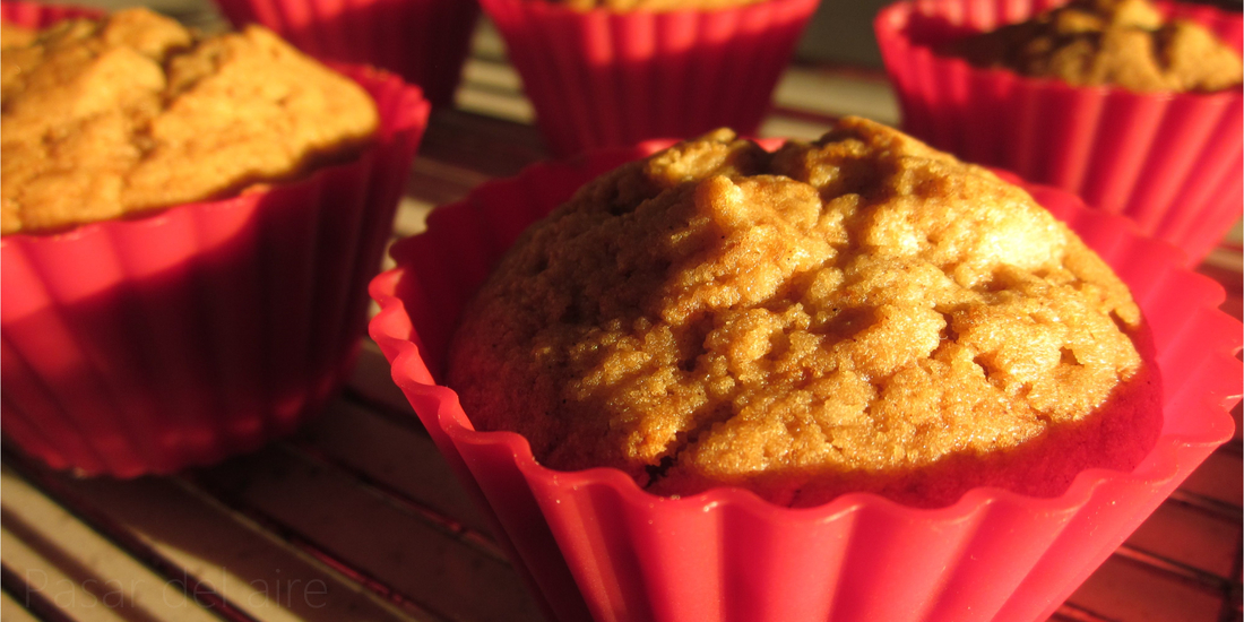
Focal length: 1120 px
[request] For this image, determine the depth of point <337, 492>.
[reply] 13.0 cm
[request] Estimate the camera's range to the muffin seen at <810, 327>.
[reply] 9.3 cm
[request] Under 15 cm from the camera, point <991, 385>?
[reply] yes
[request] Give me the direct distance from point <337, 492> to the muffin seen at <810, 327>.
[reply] 6.4 cm
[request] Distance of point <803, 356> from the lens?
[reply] 9.0 cm
